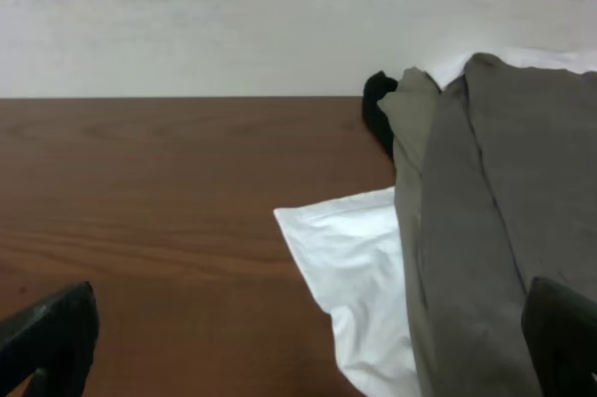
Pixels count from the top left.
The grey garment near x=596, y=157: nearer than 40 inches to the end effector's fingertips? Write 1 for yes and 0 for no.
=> 1
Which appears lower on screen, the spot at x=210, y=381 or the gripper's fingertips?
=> the spot at x=210, y=381
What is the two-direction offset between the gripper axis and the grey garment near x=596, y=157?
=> right 10.0 inches and down 3.4 inches
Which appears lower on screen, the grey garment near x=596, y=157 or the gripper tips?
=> the gripper tips
